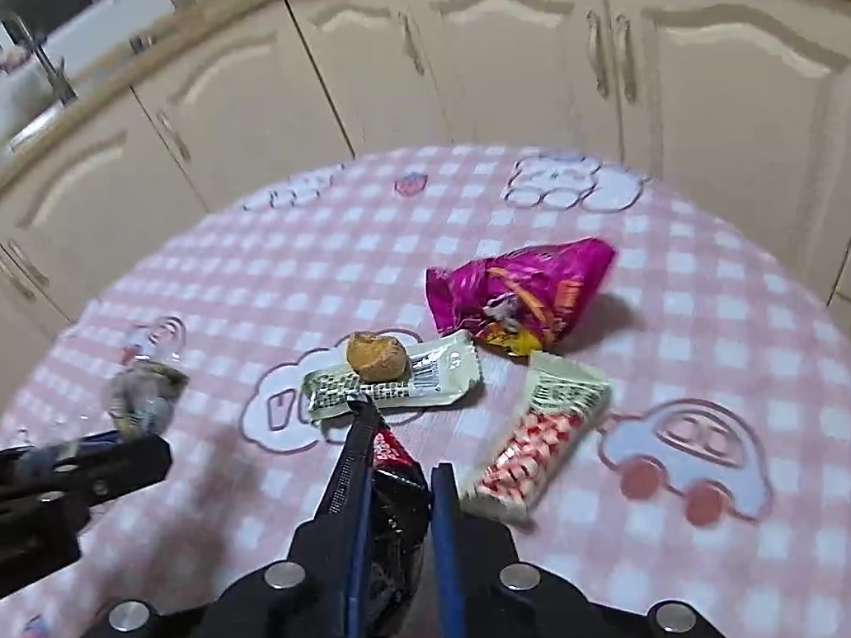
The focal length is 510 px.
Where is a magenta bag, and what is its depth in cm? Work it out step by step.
Pixel: (519, 294)
Endpoints: (515, 250), (538, 350)
Size in pixels = √((538 - 515)² + (350 - 250)²) = 103 px
True size ≈ 4.1 cm
Depth = focal length · true size / size in pixels = 510 · 4.1 / 103 = 20.3 cm
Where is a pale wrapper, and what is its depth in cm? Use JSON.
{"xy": [400, 385], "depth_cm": 20.9}
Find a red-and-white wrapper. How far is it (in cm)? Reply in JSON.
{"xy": [536, 443], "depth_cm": 17.4}
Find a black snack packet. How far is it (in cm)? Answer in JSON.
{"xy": [396, 513], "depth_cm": 11.5}
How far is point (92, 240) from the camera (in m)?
0.936
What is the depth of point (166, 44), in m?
0.862
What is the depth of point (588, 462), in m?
0.168
